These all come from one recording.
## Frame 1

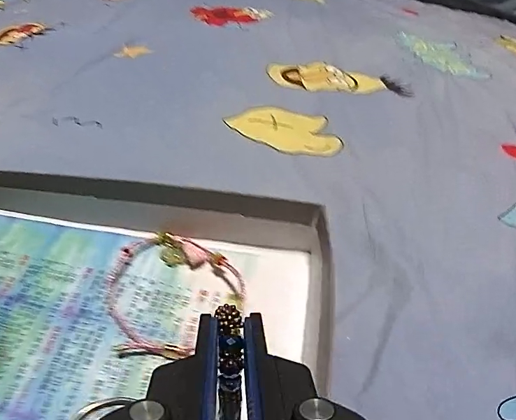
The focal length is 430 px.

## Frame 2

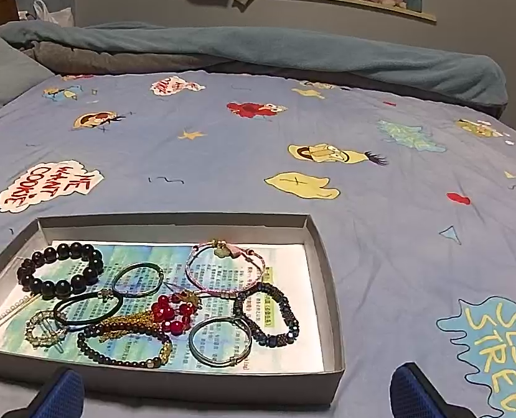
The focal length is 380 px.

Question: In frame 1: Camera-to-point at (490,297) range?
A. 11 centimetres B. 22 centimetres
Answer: B.

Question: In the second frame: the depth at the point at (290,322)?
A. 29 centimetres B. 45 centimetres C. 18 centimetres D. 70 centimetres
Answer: A.

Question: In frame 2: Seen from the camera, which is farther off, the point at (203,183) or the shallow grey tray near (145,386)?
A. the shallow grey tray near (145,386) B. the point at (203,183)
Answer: B.

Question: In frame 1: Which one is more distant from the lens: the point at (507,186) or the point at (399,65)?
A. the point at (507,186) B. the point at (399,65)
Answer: B.

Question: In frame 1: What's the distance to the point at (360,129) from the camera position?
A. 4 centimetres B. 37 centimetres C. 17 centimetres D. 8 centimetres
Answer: B.

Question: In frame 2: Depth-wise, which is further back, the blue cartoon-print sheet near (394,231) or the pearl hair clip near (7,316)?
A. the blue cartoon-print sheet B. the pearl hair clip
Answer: A.

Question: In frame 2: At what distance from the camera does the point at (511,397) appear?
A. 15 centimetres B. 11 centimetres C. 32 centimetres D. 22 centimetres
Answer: D.

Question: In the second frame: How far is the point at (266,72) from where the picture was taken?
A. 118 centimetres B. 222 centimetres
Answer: A.

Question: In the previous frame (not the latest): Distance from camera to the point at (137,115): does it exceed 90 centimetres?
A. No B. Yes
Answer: A.

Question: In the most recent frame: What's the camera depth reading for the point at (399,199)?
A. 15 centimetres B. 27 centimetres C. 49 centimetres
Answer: C.

